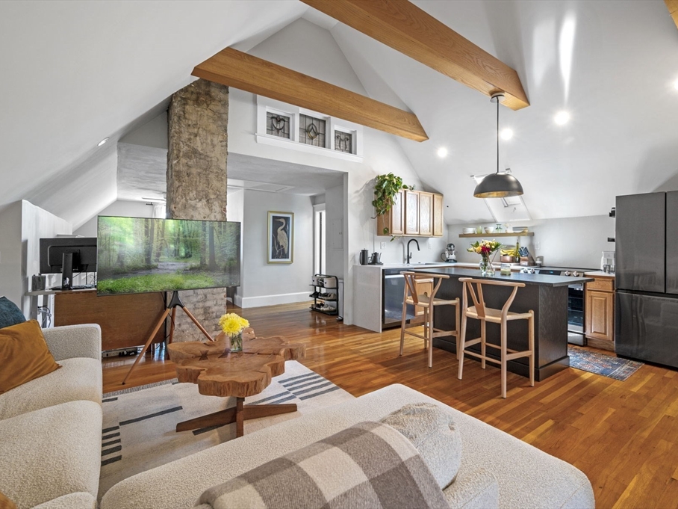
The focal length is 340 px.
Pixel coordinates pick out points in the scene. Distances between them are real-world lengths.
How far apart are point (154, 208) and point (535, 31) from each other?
9198mm

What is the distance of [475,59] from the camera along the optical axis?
3.38 m

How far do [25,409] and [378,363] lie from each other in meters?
2.74

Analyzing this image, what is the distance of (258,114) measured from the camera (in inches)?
172

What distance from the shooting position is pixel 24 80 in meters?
1.51

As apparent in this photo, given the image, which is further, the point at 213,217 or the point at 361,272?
the point at 361,272

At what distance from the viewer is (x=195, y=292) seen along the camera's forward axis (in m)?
3.95

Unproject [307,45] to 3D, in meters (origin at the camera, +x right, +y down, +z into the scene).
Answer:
(-0.42, -2.81, 4.56)

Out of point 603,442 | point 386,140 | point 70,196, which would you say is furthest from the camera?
point 386,140

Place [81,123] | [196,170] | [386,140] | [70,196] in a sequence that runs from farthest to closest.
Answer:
[386,140], [70,196], [196,170], [81,123]

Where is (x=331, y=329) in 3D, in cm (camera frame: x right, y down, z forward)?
(-10, 114, 507)

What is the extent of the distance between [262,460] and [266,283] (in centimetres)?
635

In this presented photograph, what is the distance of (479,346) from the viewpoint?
3.66 meters

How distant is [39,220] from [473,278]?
4.86 metres

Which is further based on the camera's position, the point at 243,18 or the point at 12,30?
the point at 243,18

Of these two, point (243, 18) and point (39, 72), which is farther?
point (243, 18)

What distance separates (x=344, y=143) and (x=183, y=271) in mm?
3182

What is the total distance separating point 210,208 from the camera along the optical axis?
3940 millimetres

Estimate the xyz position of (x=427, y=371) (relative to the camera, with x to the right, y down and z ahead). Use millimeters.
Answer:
(902, 1178, 3359)

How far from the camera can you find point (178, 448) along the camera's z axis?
2.10 m

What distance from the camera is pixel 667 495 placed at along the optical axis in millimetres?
1623

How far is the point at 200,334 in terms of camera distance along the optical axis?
3.98 m

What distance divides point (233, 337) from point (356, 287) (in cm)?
318
